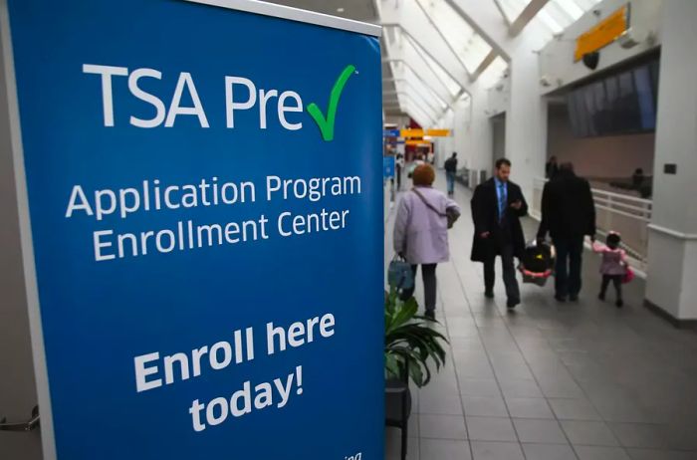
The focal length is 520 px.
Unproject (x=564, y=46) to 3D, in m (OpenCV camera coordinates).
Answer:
(5.16, -4.39, 12.55)

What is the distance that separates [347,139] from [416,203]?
156 inches

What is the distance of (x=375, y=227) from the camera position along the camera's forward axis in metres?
1.52

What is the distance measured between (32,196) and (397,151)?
788 inches

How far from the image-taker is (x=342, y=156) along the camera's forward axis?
140 cm

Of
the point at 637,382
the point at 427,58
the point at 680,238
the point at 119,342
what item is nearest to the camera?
the point at 119,342

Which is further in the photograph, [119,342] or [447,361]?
[447,361]

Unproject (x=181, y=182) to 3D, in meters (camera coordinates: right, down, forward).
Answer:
(-0.36, -0.10, 1.13)

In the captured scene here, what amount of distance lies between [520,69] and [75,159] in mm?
15332

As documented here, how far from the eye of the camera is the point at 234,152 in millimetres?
1201

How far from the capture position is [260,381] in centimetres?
133

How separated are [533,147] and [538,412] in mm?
12383

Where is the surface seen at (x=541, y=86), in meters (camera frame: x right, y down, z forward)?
(5.29, -3.95, 14.41)

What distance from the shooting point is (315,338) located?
1.42 m

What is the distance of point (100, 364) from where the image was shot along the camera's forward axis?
1066mm

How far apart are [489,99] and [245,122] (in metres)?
21.1

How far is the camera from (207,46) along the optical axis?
3.74ft

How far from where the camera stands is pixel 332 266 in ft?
4.68

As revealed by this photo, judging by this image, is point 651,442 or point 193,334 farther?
point 651,442

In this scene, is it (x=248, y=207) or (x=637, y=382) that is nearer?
(x=248, y=207)

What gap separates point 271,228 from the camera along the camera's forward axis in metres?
1.29

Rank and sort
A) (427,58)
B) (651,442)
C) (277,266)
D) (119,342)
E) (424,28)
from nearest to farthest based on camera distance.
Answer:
(119,342) < (277,266) < (651,442) < (424,28) < (427,58)

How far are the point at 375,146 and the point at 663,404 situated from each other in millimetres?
3428
